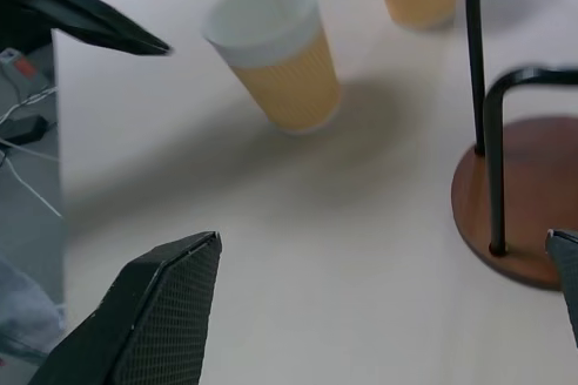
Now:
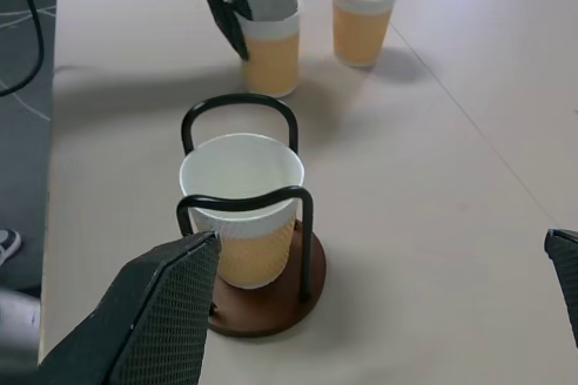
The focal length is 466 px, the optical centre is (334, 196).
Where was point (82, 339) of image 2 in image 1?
on the gripper
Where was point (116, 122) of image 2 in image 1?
[143, 218]
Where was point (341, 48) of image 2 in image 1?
[399, 11]
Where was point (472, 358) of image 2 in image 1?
out of view
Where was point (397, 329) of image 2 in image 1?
out of view
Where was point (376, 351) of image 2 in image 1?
out of view
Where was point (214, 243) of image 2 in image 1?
on the gripper
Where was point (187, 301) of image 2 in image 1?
on the gripper
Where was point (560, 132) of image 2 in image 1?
out of view
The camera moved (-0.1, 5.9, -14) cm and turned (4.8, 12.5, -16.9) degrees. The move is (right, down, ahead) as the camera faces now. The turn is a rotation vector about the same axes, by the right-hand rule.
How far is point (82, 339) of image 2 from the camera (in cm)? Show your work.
Match in image 1: it moves with the camera, so can't triangulate
Estimated depth: about 6.3 cm
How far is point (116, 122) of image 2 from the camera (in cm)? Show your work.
Match in image 1: (143, 218)
Lens distortion: small
Without the rotation = (143, 218) rotated by (-4.8, -12.5, 16.9) degrees = (7, 182)
Disparity in x = 7 - 116 = -109 px
Pixels from centre = 7 - 334 = -327 px
Depth = (focal length * move right - pixels from centre * move ahead) / disparity = (466 * (-0.1) - (-327) * (-14)) / (-109) = (-46.6 - 4578) / (-109) = -4624.6 / (-109) = 42.4 cm
